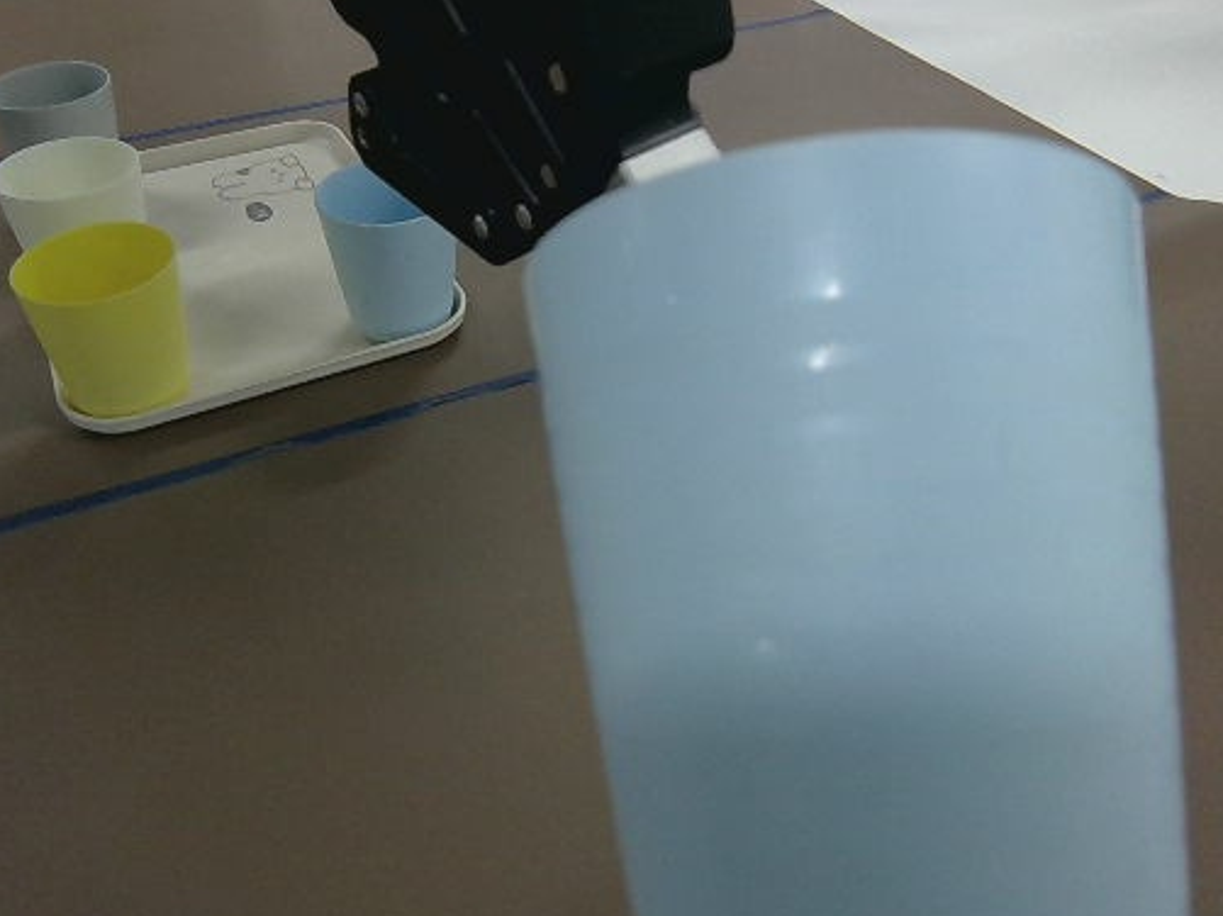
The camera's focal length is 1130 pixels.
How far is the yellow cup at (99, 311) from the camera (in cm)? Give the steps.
True size ≈ 9.7 cm
Edges: (87, 228), (114, 416)
Apparent size = √((114 − 87)² + (416 − 228)²) = 190 px
Distance = focal length × true size ÷ apparent size = 1130 × 9.7 ÷ 190 = 57.7 cm
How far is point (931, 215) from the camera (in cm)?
13.1
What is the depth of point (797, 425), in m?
0.131
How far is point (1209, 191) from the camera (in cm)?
99.0
